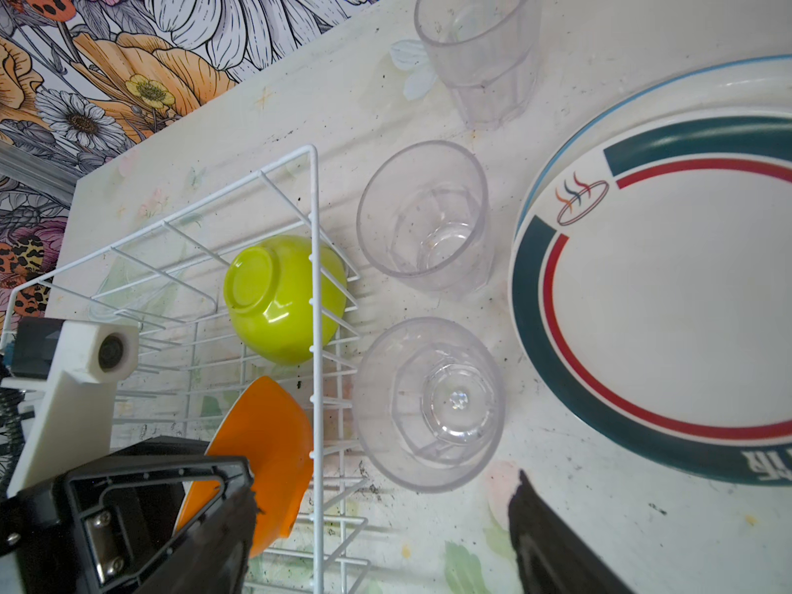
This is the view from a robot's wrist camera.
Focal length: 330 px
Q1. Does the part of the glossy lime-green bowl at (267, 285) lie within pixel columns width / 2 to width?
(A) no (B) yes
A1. (A)

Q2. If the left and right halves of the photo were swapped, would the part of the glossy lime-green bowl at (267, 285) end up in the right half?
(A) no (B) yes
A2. (B)

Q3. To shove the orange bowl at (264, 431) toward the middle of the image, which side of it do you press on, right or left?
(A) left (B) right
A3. (A)

